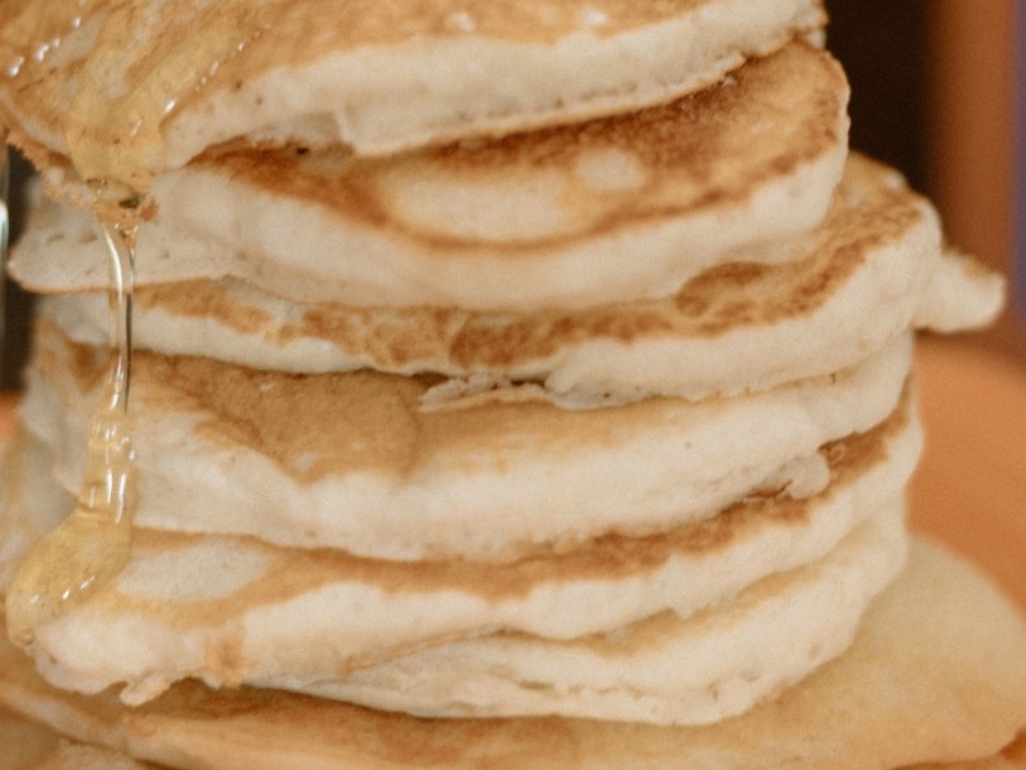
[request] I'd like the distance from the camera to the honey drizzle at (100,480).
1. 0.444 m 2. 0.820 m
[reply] 1. 0.444 m
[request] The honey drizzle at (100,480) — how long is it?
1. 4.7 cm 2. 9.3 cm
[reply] 1. 4.7 cm
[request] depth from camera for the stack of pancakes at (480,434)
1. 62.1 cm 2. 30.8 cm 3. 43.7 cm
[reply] 3. 43.7 cm
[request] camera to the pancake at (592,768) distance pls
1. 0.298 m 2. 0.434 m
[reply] 2. 0.434 m
